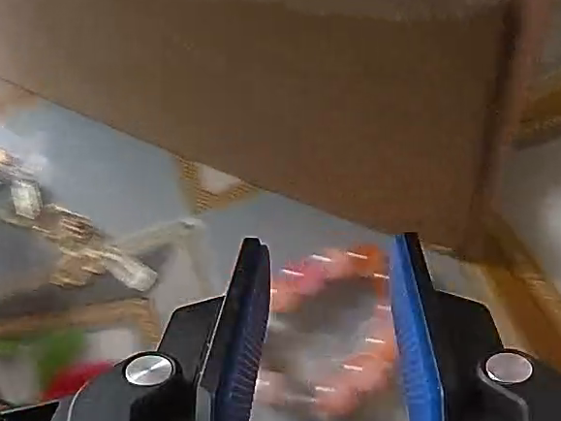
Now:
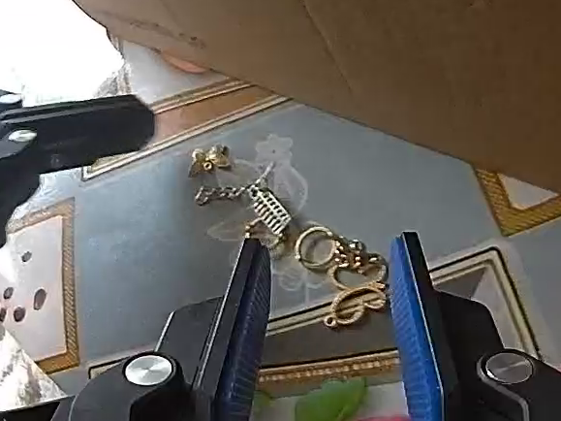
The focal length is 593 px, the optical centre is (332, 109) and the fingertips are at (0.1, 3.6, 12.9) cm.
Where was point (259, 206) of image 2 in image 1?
[19, 190]
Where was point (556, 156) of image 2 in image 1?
[232, 148]
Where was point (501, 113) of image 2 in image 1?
[184, 113]
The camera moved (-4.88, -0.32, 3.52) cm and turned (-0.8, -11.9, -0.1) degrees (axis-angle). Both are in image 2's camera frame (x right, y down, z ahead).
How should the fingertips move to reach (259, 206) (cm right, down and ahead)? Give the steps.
In image 1: (19, 190)
Lens distortion: too large to triangulate
Depth by eye ~ 17.6 cm
Right of the camera = (x - centre x) * depth / focal length = (259 - 332) * 17.6 / 593 = -2.2 cm
Down from the camera = (y - centre y) * depth / focal length = (206 - 109) * 17.6 / 593 = 2.9 cm
From the fingertips = (right, down, depth) - fingertips = (-2.2, 2.9, 17.6) - (0.1, 3.6, 12.9) = (-2.3, -0.7, 4.7) cm
Between the fingers? no
